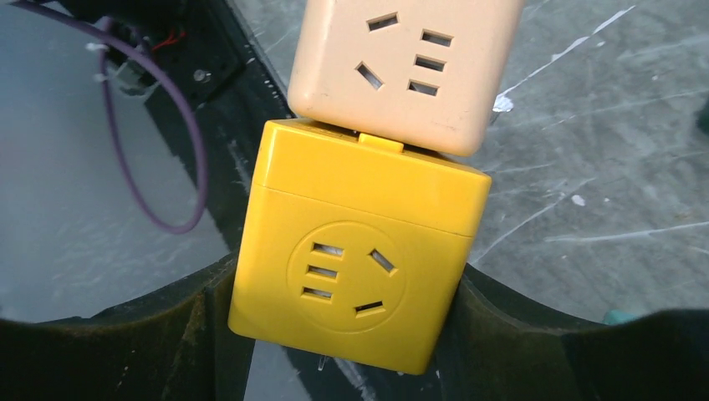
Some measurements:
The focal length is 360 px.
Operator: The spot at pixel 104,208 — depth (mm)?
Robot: That's 390 millimetres.
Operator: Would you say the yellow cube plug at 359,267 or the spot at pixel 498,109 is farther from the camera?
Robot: I'd go with the spot at pixel 498,109.
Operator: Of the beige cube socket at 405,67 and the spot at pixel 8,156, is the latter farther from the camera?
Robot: Yes.
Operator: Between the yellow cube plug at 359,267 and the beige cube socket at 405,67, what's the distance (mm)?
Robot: Best guess: 53 millimetres.
